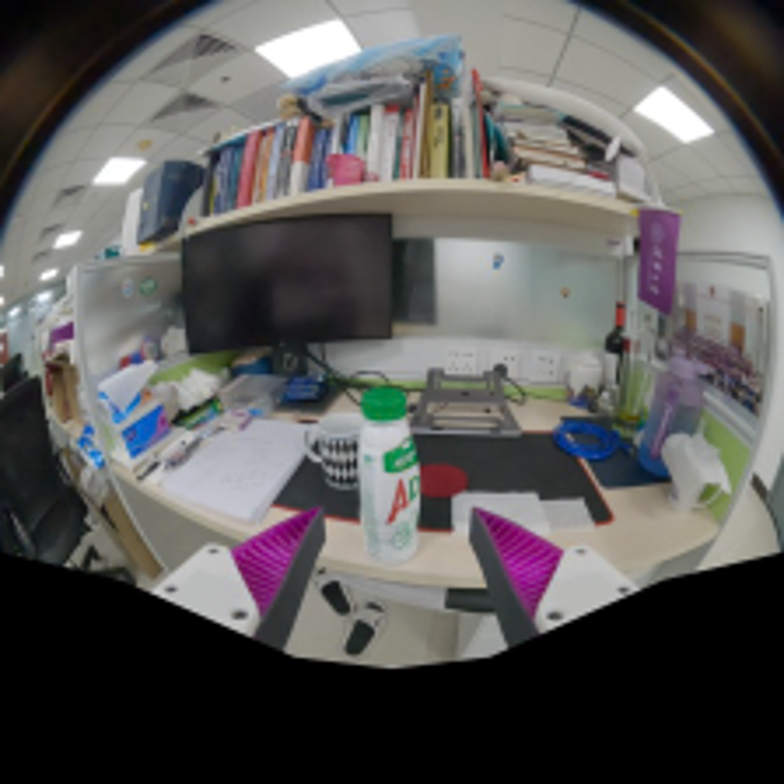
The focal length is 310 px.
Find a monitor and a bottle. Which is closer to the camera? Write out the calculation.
Monitor: pixel (320, 278), depth ≈ 70.0 cm
Bottle: pixel (386, 453), depth ≈ 24.9 cm
Depths: 24.9 < 70.0
Answer: bottle
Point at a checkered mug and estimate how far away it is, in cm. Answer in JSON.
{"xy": [334, 442], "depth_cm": 41.2}
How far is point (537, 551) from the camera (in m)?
0.095
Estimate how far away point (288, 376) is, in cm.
83.0
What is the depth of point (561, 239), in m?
0.650
